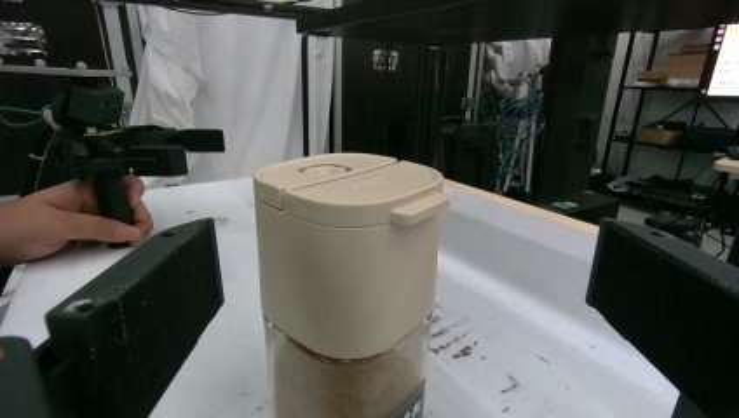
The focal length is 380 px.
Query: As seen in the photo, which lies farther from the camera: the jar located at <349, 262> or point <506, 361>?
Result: point <506, 361>
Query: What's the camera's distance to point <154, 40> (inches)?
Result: 59.0
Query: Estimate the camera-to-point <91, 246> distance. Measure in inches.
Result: 14.6
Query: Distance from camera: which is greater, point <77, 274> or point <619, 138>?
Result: point <619, 138>
